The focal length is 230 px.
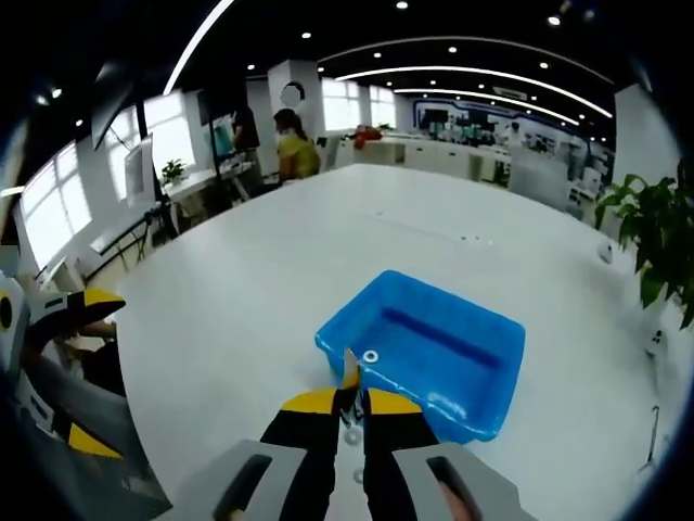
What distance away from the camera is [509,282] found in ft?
0.996

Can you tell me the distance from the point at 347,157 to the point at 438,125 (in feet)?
10.065

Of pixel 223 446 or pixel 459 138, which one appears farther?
pixel 459 138

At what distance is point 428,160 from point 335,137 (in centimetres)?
120.3

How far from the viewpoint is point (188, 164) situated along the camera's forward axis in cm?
302.8

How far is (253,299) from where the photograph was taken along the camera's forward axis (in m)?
0.313

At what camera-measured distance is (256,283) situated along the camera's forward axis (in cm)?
34.0

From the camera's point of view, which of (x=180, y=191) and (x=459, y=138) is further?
(x=459, y=138)

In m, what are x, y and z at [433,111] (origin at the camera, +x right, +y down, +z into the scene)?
(1.920, -3.822, 4.049)

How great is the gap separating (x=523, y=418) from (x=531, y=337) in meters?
0.115

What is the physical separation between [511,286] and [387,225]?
27.6 cm

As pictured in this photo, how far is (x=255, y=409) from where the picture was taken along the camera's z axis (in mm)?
182

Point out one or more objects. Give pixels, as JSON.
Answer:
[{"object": "tweezers", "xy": [349, 373]}]

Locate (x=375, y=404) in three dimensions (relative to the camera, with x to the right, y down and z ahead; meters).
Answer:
(0.011, 0.053, 0.084)

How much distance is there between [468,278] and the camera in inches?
12.54

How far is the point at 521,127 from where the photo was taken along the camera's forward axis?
3027 millimetres

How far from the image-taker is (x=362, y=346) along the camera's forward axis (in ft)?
0.778

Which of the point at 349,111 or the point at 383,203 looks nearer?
the point at 383,203
